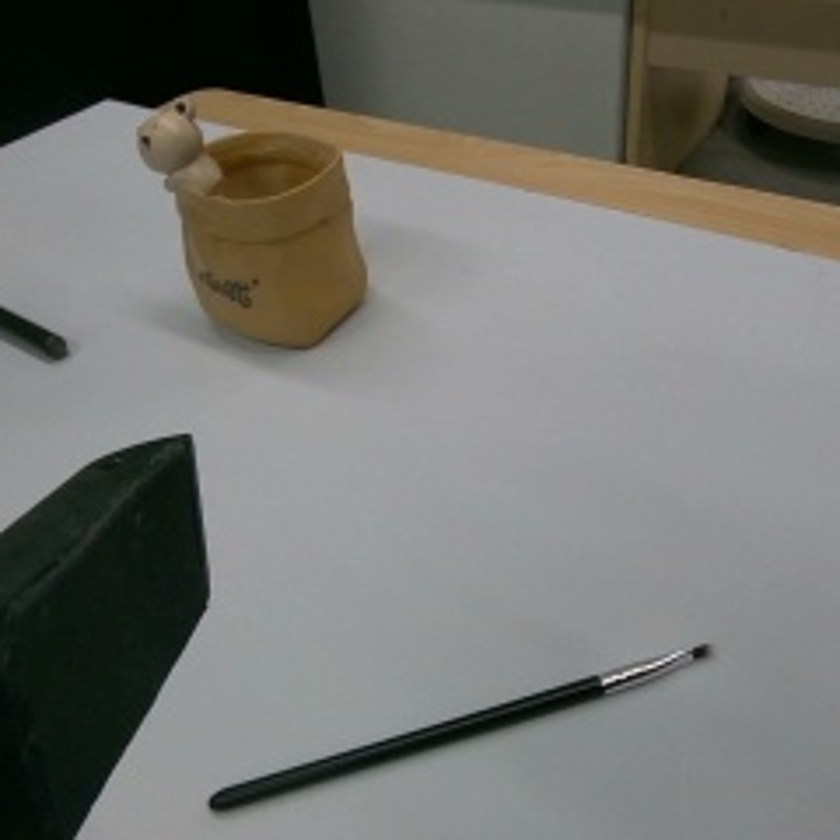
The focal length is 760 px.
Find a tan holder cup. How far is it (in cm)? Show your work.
Pixel: (274, 264)
Opposite edges: (249, 136), (292, 345)
Size in pixels = √((292 − 249)² + (345 − 136)²) = 213 px
Physical size ≈ 10.1 cm
Distance = focal length × physical size / size in pixels = 760 × 10.1 / 213 = 36.0 cm
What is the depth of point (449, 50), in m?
1.503
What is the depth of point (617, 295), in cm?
37.2
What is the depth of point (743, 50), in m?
1.332
